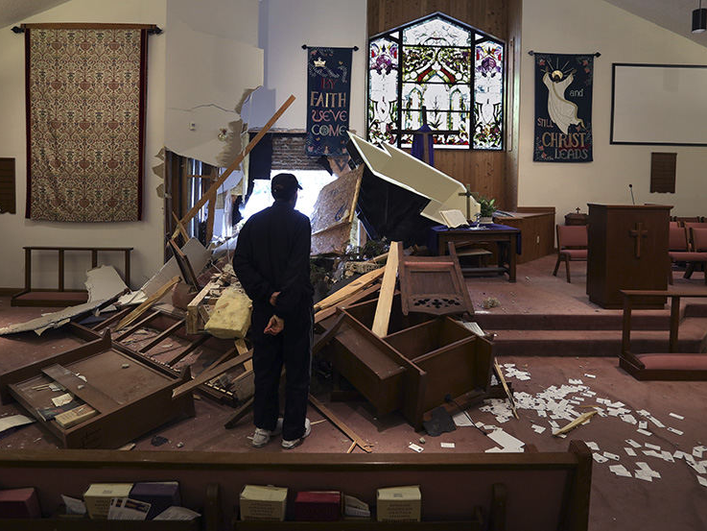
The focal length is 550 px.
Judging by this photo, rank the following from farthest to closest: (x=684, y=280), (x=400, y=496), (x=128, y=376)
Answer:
(x=684, y=280), (x=128, y=376), (x=400, y=496)

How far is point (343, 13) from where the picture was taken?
9647 mm

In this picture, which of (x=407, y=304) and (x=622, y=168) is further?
(x=622, y=168)

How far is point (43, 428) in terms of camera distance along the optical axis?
11.4ft

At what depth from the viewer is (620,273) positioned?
210 inches

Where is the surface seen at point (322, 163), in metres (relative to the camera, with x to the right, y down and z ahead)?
(-0.53, -1.76, 9.50)

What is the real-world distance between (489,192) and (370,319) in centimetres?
703

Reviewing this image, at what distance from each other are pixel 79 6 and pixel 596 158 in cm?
877

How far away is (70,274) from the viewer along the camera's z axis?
24.8 feet

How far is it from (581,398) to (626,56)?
326 inches

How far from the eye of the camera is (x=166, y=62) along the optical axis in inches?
288

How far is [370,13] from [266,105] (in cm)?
274

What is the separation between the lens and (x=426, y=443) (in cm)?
337

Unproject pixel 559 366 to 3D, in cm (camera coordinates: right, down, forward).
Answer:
(180, 88, 479)

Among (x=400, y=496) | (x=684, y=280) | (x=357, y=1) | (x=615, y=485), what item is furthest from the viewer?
(x=357, y=1)

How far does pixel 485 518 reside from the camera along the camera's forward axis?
160cm

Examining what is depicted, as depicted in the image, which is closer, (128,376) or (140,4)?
(128,376)

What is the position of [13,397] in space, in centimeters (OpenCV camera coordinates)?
(-237, 92, 380)

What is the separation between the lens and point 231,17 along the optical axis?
772cm

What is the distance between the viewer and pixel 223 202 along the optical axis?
28.4 ft

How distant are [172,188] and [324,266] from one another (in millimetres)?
2863

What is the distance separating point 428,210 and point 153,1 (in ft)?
15.2
